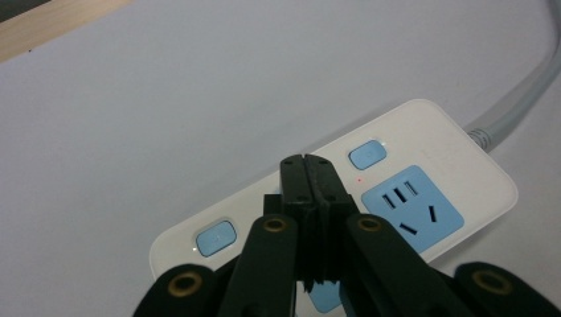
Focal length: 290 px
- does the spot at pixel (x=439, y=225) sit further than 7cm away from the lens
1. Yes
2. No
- 1. Yes
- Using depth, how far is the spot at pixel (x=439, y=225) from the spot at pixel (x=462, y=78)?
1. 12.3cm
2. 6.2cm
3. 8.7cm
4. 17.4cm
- 1. 12.3cm
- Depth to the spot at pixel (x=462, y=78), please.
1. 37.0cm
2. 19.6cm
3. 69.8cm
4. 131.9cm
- 2. 19.6cm
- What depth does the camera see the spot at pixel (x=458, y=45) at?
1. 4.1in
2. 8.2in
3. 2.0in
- 2. 8.2in
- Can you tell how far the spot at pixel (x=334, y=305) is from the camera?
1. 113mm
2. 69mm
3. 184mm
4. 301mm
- 1. 113mm
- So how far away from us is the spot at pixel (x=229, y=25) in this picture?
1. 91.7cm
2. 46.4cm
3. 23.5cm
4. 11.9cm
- 3. 23.5cm
